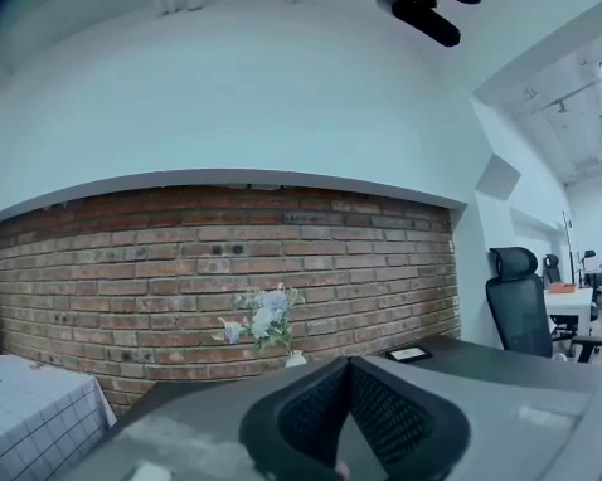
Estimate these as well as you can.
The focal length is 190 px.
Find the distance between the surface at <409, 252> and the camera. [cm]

76.5 centimetres

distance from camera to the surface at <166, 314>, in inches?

22.5 inches

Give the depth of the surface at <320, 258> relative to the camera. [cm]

69.4 centimetres

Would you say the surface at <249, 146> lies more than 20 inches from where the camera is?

yes

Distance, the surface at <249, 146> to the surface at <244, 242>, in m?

0.315 metres

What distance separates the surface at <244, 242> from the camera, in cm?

66.6 centimetres

